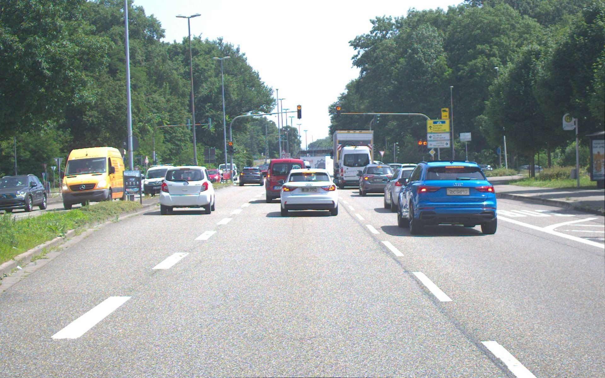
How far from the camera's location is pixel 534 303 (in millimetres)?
11776

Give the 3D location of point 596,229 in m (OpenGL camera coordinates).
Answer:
(6.70, -0.99, -24.42)

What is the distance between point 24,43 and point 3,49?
1.15 m

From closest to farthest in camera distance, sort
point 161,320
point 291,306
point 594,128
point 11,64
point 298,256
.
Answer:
point 161,320, point 291,306, point 298,256, point 594,128, point 11,64

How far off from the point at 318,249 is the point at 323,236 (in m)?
3.29

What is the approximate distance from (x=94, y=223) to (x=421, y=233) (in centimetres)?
793

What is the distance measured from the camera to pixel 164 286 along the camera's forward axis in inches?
533

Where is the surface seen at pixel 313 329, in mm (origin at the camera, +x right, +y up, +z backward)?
(116, -1322, -9974)

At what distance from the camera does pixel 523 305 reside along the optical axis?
1154 cm

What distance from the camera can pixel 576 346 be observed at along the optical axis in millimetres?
8979

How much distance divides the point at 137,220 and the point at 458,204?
1038 cm

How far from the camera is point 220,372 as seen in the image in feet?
26.0

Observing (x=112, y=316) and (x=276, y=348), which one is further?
(x=112, y=316)

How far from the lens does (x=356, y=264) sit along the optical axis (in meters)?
16.3

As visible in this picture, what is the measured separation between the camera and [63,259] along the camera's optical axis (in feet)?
57.8

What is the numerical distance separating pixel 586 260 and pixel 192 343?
926 centimetres

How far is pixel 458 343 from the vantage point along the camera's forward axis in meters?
9.09

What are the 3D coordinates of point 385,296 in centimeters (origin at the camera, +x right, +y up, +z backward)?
(98, -127, -1238)

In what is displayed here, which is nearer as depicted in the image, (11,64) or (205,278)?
(205,278)

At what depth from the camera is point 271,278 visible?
14397 mm

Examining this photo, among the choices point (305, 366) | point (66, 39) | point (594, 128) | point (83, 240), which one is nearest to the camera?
point (305, 366)

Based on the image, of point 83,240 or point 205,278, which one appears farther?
point 83,240

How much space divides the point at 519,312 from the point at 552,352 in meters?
2.18
